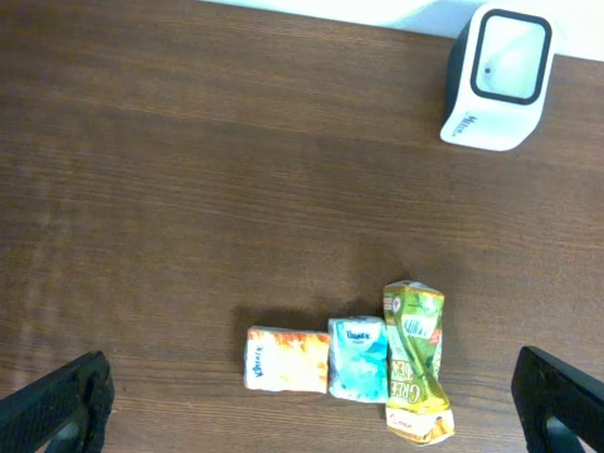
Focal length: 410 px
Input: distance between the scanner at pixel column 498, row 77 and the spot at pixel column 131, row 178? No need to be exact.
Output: 383 millimeters
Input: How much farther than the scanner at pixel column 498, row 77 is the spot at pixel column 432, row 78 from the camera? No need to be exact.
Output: 77 millimeters
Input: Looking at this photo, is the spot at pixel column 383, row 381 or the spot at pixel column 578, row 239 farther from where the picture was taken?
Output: the spot at pixel column 578, row 239
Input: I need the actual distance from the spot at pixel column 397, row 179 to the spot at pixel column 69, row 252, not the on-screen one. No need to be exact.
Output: 340 millimeters
